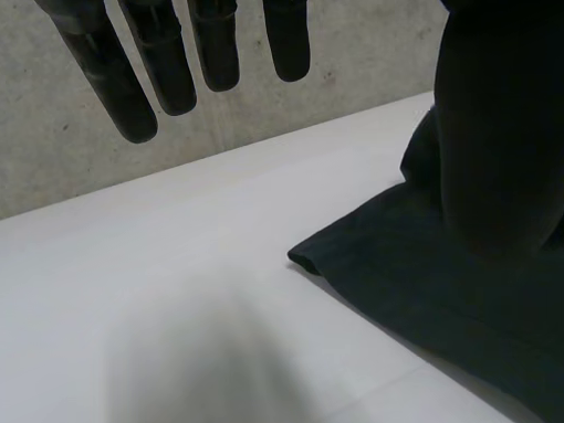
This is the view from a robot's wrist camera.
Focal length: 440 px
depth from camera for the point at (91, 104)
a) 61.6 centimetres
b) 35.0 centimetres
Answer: a)
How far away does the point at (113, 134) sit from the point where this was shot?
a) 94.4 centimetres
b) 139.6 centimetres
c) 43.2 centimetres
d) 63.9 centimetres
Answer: d)
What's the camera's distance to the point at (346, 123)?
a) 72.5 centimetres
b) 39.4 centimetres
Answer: a)
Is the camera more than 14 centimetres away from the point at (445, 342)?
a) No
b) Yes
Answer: b)
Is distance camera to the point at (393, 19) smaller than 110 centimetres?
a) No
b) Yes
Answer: b)
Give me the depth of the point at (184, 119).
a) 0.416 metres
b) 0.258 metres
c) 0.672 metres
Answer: c)
